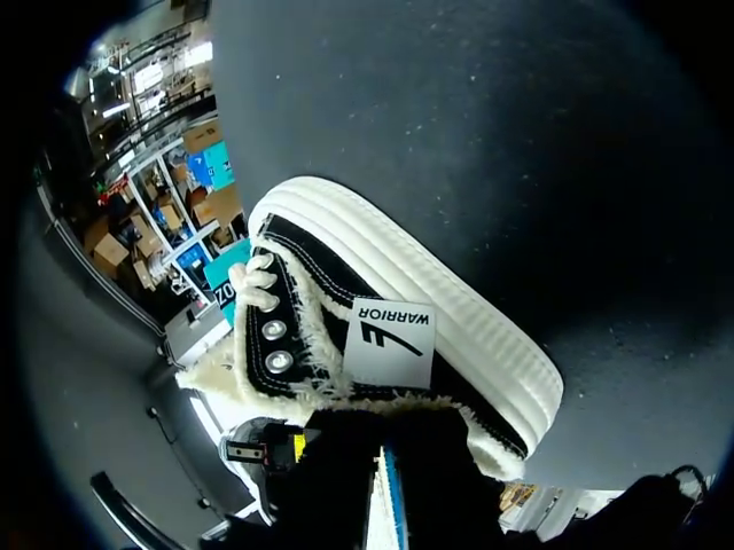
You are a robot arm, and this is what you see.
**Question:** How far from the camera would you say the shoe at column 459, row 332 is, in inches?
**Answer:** 3.8 in

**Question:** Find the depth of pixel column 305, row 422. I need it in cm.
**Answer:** 7.6 cm

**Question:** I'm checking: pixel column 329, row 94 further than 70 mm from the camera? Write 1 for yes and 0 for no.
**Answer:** 1

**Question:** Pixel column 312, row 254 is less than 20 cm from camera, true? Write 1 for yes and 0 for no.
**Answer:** 1

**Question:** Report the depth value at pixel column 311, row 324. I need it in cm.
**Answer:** 10.2 cm

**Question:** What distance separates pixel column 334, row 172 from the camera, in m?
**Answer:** 0.133 m

